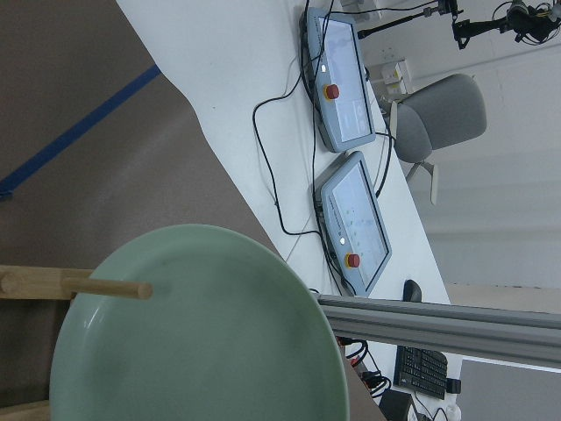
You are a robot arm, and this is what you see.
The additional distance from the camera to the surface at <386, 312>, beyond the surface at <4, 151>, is 22.0 cm.
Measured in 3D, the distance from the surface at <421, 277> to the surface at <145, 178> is 107.6 cm.
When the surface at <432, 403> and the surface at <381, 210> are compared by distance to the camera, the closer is the surface at <381, 210>.
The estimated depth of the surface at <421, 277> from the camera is 127.4 cm.
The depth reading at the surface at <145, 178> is 39.4 cm.
